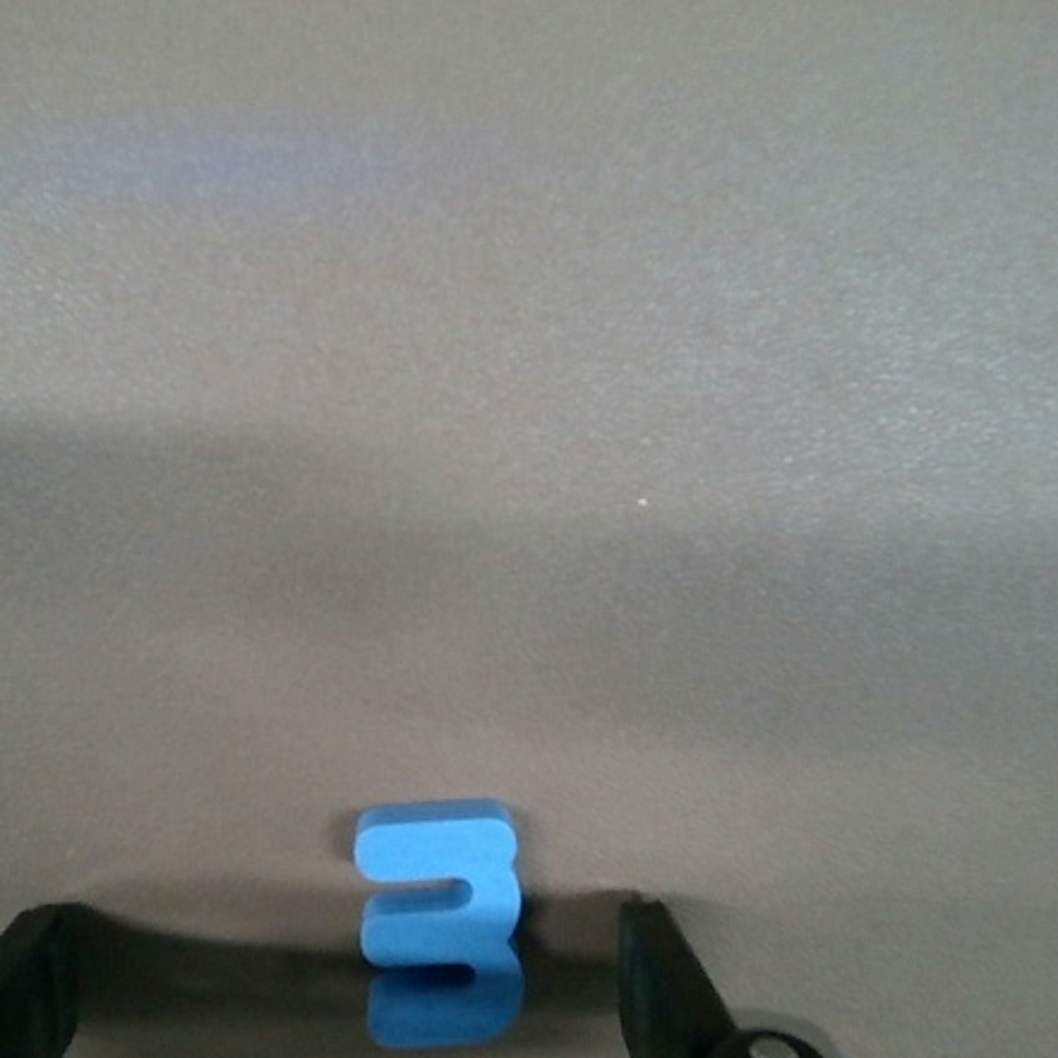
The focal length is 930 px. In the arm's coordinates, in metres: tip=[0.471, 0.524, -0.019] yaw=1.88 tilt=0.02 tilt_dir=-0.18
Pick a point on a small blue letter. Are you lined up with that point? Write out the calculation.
Small blue letter: pixel (445, 896)
Where the gripper would land: (347, 917)
Offset right in the image ≈ 0.017 m
Offset up in the image ≈ 0.013 m
Image right, in the arm's axes = (cos(yaw), sin(yaw)) = (cos(1.88), sin(1.88)) = (-0.304, 0.953)
Image up, in the arm's axes = (-sin(yaw), cos(yaw)) = (-0.953, -0.304)
Move = offset right × image right + offset up × image up = 0.017 × (-0.304, 0.953) + 0.013 × (-0.953, -0.304) = (-0.018, 0.012) m
New position = tip + move = (0.471, 0.524) + (-0.018, 0.012) = (0.453, 0.536) m
Distance to move = √((-0.018)² + 0.012²) = 0.022 m
Lined up (within 0.02 m)? 0.022 ≥ 0.02, so no
